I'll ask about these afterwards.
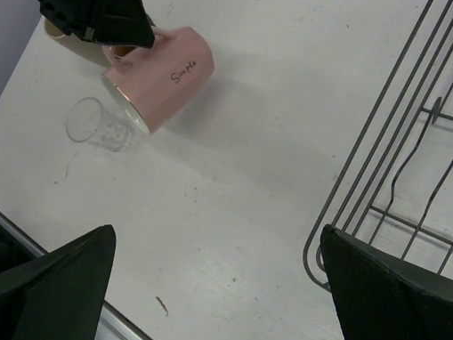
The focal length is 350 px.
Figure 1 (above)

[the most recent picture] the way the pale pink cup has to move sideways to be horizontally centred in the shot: right.
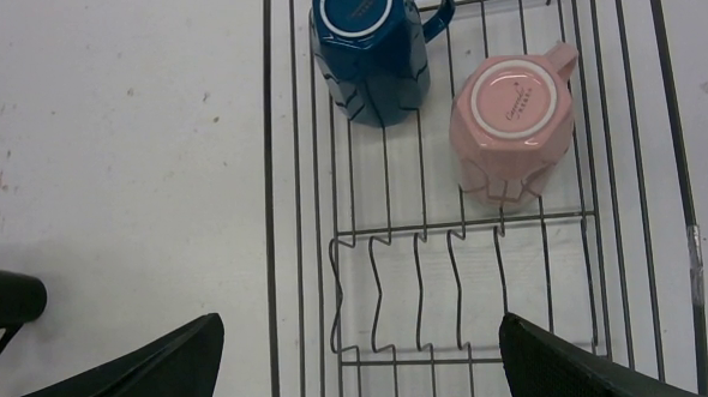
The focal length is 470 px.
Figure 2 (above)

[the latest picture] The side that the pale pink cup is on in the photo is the right.
